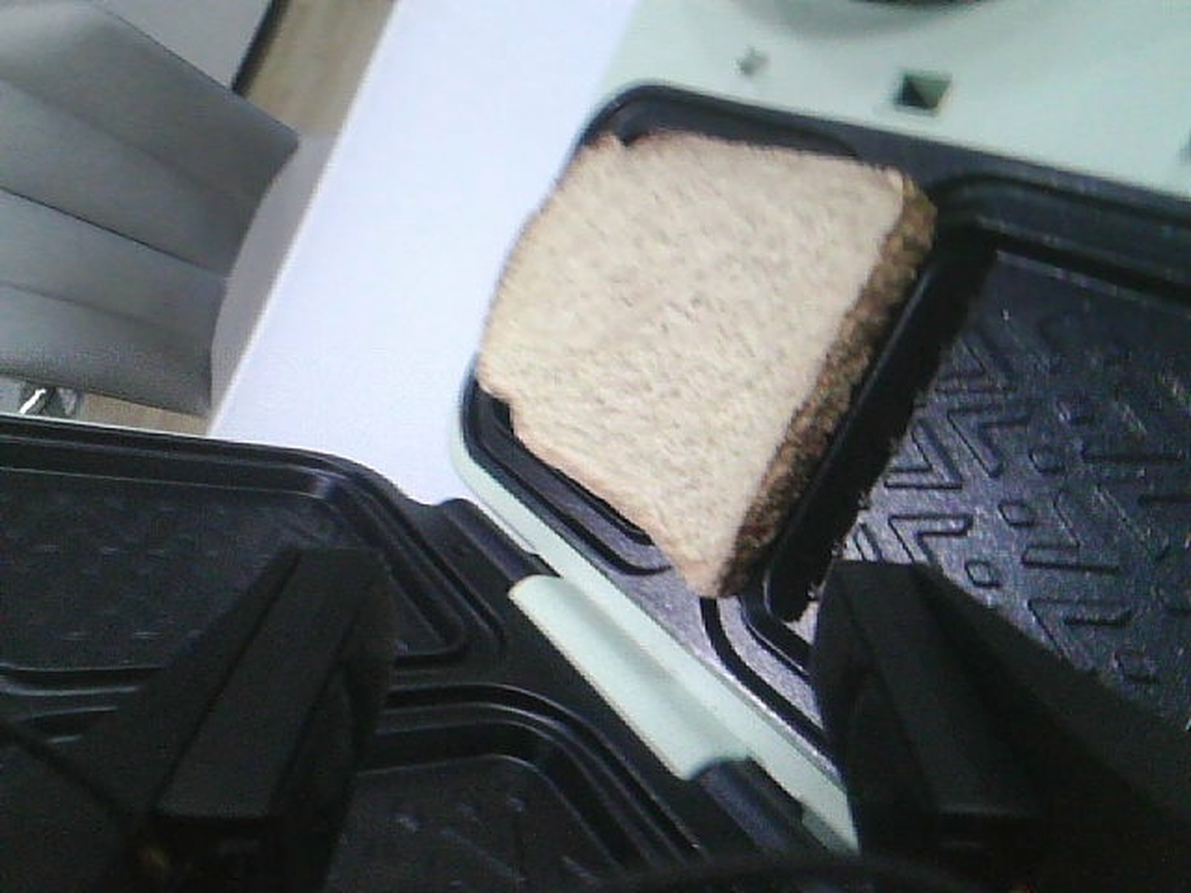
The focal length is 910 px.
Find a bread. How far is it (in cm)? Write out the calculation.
Position in the image: (700, 293)
Edges: (593, 494), (774, 149)
Span in the image = √((774 − 593)² + (494 − 149)²) = 390 px
True span ≈ 10.2 cm
Distance from the camera = focal length × true span ÷ span in the image = 910 × 10.2 ÷ 390 = 23.8 cm
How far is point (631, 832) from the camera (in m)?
0.188
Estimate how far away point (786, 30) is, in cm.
25.9
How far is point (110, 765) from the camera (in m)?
0.072
